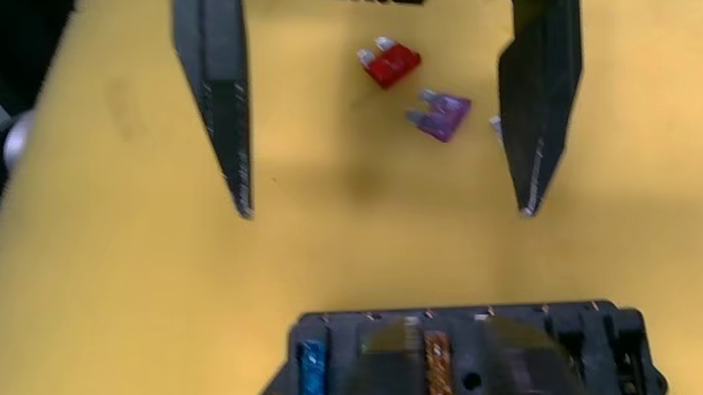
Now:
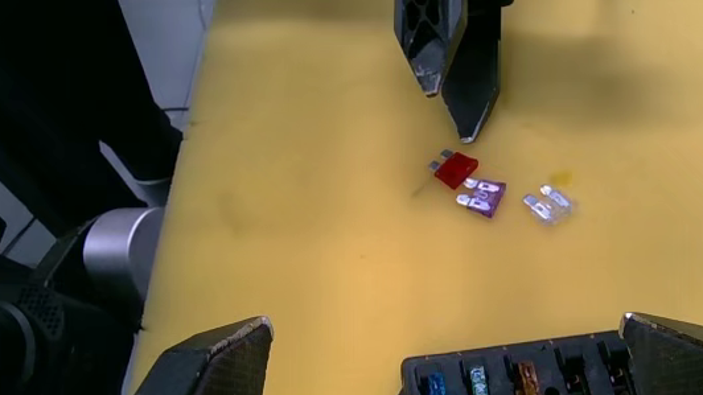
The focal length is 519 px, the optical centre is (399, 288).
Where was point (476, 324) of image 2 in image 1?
[404, 276]
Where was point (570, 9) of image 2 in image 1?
out of view
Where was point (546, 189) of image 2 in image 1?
hidden
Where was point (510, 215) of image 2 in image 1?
[470, 142]
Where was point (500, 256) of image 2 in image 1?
[448, 193]
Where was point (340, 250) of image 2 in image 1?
hidden
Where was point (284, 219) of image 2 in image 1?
[185, 124]
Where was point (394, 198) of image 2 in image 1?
[326, 108]
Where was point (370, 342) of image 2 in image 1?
[267, 288]
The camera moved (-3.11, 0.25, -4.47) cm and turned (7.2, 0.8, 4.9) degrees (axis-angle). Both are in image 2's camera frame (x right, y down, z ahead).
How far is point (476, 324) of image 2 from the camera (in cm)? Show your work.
Same point in image 1: (404, 276)
Lens distortion: small
Without the rotation = (404, 276) rotated by (-7.2, -0.8, -4.9) degrees = (399, 341)
Disparity in x = 399 − 476 = -77 px
Pixels from centre = 399 − 399 = 0 px
Depth = (focal length × move right − pixels from centre × move ahead) / disparity = (519 × (-3.11) − 0 × (-4.47)) / (-77) = (-1614.09 − 0) / (-77) = -1614.09 / (-77) = 21.0 cm
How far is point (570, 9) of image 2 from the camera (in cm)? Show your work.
Same point in image 1: out of view, so can't triangulate
Estimated depth ≈ 28.8 cm
